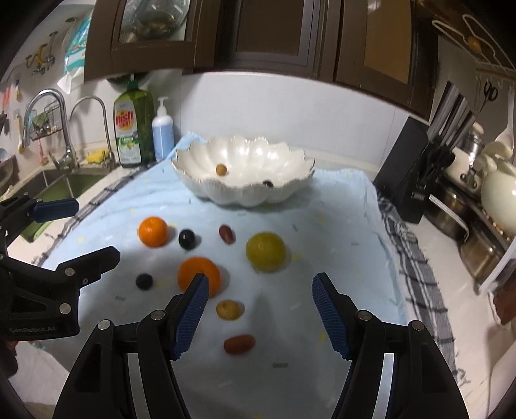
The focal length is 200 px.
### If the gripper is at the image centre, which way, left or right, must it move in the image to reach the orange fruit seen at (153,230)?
left

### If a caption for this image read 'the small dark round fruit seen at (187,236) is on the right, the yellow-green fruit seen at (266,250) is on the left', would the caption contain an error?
yes

